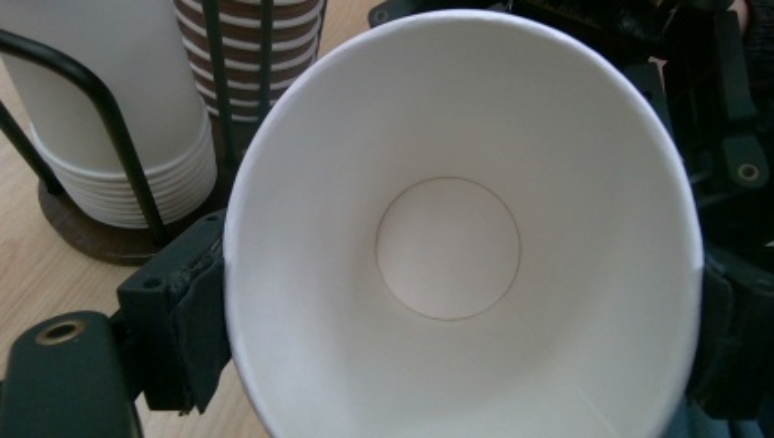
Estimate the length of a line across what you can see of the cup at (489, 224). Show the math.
Actual size ≈ 8.3 cm
Edges: (227, 224), (698, 224)
Apparent size = 698 - 227 = 471 px
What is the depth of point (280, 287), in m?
0.088
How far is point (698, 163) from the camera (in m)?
0.131
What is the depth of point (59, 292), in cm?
19.6
